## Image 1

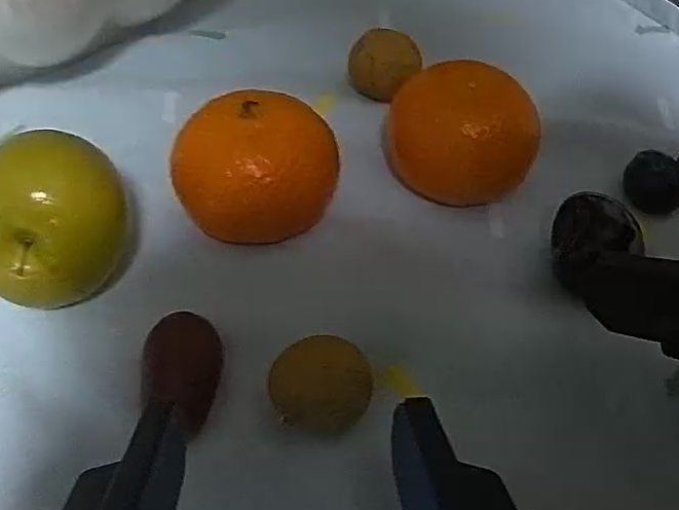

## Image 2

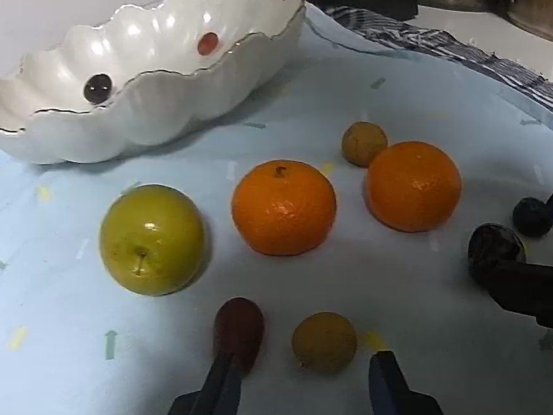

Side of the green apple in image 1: left.
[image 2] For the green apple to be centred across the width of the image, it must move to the right.
